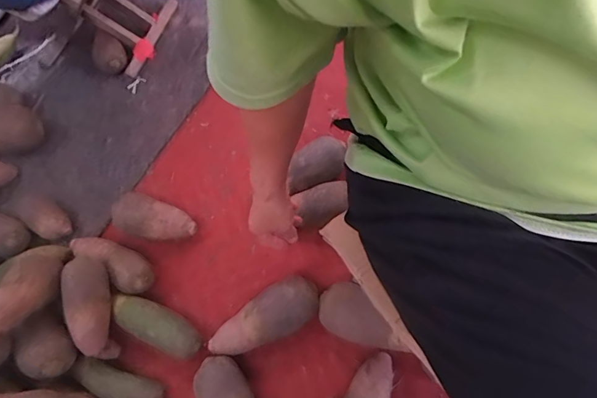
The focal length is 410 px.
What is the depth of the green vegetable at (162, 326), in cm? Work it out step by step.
Edges: (112, 302), (200, 348)
True span ≈ 15.7 cm
Span in the image = √((200 - 112)² + (348 - 302)²) = 99 px
Distance = focal length × true span / span in the image = 410 × 15.7 / 99 = 65.0 cm
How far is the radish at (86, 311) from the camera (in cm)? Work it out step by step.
Edges: (82, 255), (92, 356)
True span ≈ 15.3 cm
Span in the image = √((92 - 82)² + (356 - 255)²) = 101 px
Distance = focal length × true span / span in the image = 410 × 15.3 / 101 = 62.1 cm
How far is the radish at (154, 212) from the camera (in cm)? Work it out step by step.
Edges: (113, 204), (192, 235)
True span ≈ 15.0 cm
Span in the image = √((192 - 113)² + (235 - 204)²) = 85 px
Distance = focal length × true span / span in the image = 410 × 15.0 / 85 = 72.4 cm
